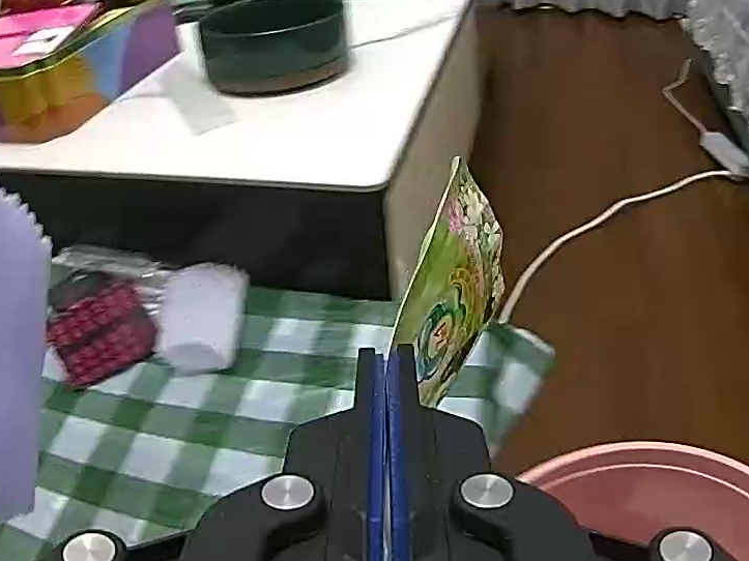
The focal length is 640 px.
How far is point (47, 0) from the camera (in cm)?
60.0
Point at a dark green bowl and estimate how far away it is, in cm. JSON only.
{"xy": [277, 41], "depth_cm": 51.6}
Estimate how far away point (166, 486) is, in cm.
33.2
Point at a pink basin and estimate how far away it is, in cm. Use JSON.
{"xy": [633, 491], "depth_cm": 37.2}
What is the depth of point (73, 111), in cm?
51.4
